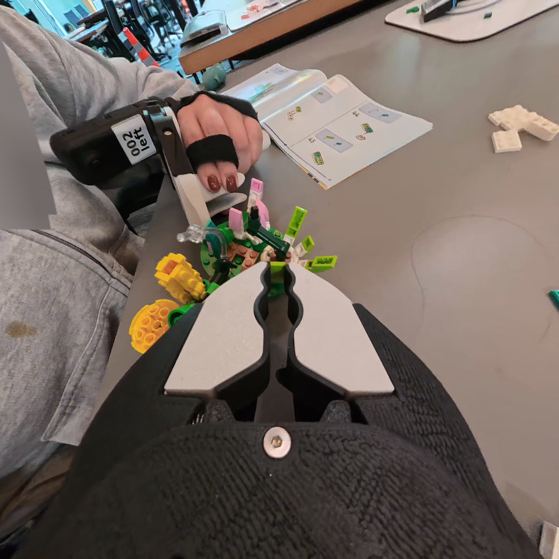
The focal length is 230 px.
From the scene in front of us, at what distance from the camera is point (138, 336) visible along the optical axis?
13.7 centimetres

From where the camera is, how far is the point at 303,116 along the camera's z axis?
304 mm

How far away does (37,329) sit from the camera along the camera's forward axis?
0.165m

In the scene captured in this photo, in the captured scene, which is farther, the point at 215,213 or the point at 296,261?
the point at 215,213

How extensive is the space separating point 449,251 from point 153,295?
0.252 m

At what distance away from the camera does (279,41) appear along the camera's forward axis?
519mm

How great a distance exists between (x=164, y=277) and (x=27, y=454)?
0.605 ft

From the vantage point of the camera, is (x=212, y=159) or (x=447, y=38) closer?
(x=212, y=159)

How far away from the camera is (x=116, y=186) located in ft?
1.034

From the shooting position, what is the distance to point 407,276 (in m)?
0.165

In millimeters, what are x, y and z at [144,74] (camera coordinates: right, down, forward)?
(-184, -281, 321)

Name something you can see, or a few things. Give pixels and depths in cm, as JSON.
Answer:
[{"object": "grey table", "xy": [453, 272], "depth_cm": 15.7}, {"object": "open instruction booklet", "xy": [332, 127], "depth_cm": 28.6}, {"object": "yellow round studded disc", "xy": [149, 325], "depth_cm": 13.9}, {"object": "lego model", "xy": [242, 253], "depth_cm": 15.8}, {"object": "yellow flower", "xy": [178, 281], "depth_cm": 11.7}, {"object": "grey sleeve", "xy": [76, 91], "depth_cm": 27.8}]

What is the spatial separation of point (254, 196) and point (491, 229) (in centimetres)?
16.9

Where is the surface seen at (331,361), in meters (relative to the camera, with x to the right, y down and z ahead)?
(0.016, 0.025, 0.072)

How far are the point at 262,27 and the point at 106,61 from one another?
1.139ft

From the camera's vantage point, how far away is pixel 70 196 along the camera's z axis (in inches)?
9.30

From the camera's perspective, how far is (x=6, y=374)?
149 mm
